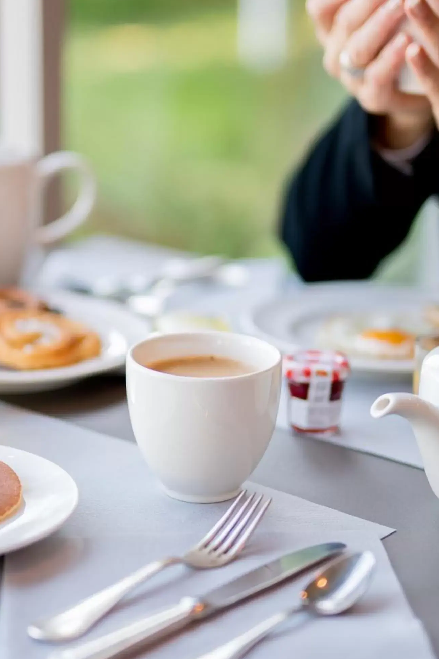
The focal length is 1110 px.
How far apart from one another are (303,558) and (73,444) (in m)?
0.25

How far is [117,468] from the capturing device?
78 centimetres

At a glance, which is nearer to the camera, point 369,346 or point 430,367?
point 430,367

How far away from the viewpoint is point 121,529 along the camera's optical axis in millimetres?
685

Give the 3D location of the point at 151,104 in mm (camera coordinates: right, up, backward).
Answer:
(-333, 1100, -5406)

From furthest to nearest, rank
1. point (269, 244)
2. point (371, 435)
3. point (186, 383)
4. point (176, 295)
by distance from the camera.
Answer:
point (269, 244) → point (176, 295) → point (371, 435) → point (186, 383)

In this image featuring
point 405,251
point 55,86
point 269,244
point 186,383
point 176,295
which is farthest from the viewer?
point 269,244

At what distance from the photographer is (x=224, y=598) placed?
1.94ft

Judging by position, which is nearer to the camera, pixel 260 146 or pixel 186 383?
pixel 186 383

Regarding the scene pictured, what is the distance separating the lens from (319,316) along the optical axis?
3.72 feet

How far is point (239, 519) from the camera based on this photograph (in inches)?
27.0

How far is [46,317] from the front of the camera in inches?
40.4

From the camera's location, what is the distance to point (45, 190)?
180 cm

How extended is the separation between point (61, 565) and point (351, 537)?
179 millimetres

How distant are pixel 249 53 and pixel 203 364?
481cm

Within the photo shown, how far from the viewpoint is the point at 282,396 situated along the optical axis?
94 cm

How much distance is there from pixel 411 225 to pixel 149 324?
402 millimetres

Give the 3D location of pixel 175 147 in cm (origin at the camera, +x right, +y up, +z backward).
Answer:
(-21, 88, -532)

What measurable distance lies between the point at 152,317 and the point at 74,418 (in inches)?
10.6

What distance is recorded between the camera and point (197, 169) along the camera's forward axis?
5251 mm

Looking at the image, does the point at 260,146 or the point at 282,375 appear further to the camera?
the point at 260,146

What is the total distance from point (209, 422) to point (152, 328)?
402 millimetres

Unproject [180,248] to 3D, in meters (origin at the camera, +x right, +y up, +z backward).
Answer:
(-0.18, 0.38, -5.12)
